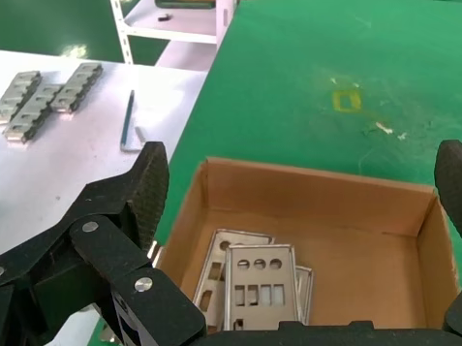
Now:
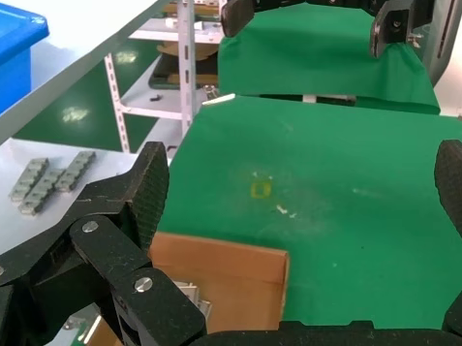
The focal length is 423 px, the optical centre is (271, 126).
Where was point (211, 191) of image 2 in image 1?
[277, 103]
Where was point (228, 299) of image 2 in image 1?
[337, 263]
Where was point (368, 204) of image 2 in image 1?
out of view
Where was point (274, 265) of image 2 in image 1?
[411, 208]
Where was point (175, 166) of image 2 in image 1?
[219, 70]
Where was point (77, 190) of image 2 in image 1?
[81, 114]
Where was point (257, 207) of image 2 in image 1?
[348, 125]
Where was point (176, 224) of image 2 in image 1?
[238, 148]
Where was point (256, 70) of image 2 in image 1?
out of view
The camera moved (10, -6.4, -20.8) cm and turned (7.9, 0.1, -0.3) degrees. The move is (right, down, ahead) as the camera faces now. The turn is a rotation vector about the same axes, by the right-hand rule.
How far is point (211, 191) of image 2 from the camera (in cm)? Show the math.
Same point in image 1: (277, 103)
Lens distortion: small
Without the rotation = (277, 103) rotated by (-7.9, -0.1, 0.3) degrees = (276, 161)
Shift in x = 276 - 211 = 65 px
Pixels from centre = 276 - 271 = 5 px
Depth = (focal length · move right - pixels from centre · move ahead) / shift = (423 · 10 - 5 · (-20.8)) / 65 = (4230 - (-104)) / 65 = 4334 / 65 = 66.7 cm
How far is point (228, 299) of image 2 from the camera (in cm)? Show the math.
Same point in image 1: (337, 263)
Lens distortion: small
Without the rotation = (337, 263) rotated by (-7.9, -0.1, 0.3) degrees = (339, 331)
Shift in x = 339 - 228 = 111 px
Pixels from centre = 339 - 271 = 68 px
Depth = (focal length · move right - pixels from centre · move ahead) / shift = (423 · 10 - 68 · (-20.8)) / 111 = (4230 - (-1414.4)) / 111 = 5644.4 / 111 = 50.9 cm
